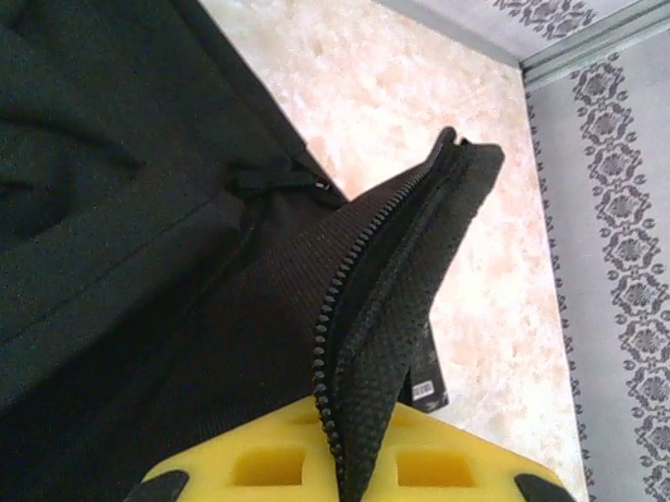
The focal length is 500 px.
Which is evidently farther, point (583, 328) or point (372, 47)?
point (583, 328)

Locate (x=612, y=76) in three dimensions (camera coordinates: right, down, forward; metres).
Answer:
(0.386, -0.243, 0.669)

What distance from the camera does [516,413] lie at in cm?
54.3

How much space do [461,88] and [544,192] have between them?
0.250 metres

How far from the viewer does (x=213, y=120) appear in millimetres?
326

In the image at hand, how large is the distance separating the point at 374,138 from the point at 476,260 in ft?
0.596

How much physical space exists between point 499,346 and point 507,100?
0.334 meters

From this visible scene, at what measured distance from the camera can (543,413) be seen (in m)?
0.575

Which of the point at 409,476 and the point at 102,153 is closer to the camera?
the point at 409,476

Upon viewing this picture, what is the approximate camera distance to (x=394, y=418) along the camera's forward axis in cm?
8.0

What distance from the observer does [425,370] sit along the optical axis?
0.441 m

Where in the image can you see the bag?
[395,274]

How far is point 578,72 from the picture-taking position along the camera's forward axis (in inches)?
27.82

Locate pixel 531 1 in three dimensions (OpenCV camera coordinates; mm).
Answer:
(249, -315, 609)

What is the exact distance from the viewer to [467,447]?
0.071 metres

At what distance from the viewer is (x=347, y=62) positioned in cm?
47.5

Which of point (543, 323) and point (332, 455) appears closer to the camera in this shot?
point (332, 455)

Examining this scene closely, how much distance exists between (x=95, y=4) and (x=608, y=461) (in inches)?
29.98
